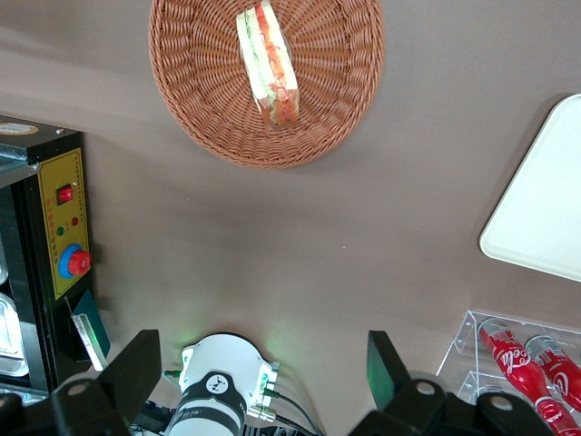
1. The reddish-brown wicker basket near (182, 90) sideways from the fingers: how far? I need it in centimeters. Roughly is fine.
left: 14 cm
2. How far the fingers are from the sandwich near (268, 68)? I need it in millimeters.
~316 mm
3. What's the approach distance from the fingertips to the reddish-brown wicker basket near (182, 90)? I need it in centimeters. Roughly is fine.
~35 cm
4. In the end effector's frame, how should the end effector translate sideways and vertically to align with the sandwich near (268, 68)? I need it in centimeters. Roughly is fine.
left: 1 cm / up: 18 cm
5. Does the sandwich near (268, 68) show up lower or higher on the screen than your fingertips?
higher
